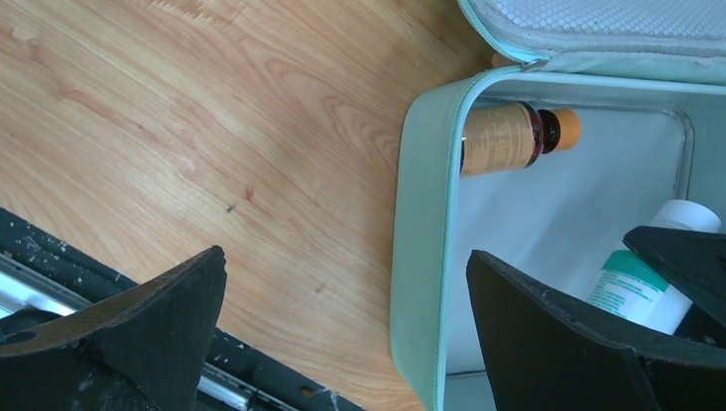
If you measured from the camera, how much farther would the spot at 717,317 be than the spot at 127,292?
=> 4 inches
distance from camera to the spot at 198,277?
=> 5 inches
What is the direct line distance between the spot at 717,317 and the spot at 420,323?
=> 6 inches
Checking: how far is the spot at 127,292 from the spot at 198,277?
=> 1 inch
